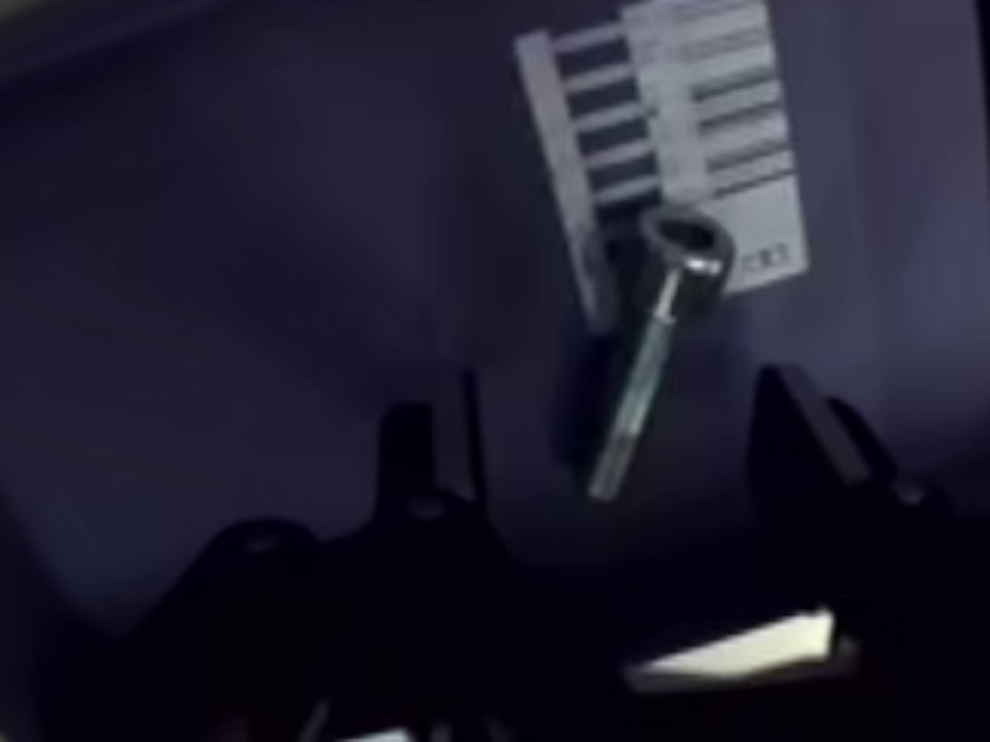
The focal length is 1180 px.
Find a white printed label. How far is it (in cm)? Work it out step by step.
Pixel: (654, 87)
Edge pixels: (554, 181), (788, 120)
Apparent size = sqrt((788 - 554)^2 + (181 - 120)^2) = 242 px
Physical size: about 3.6 cm
Distance = focal length * physical size / apparent size = 1180 * 3.6 / 242 = 17.6 cm
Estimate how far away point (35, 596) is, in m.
0.20
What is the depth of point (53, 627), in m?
0.20
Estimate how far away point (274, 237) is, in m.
0.17
